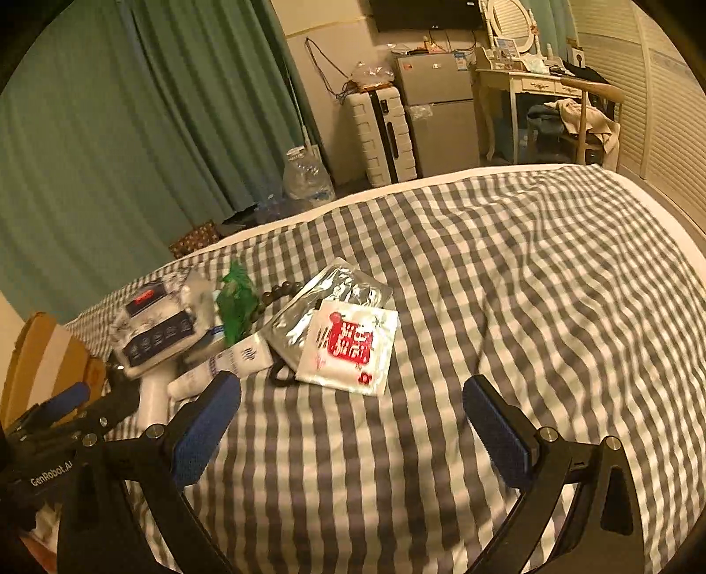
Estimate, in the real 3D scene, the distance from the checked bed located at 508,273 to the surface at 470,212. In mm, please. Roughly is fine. I'd say 70 millimeters.
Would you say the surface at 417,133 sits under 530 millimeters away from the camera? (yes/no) no
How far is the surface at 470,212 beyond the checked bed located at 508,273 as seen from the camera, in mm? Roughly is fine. Roughly 34 millimeters.
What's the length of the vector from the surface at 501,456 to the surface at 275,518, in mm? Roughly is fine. Looks like 150 millimeters.
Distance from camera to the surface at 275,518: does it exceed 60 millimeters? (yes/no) yes
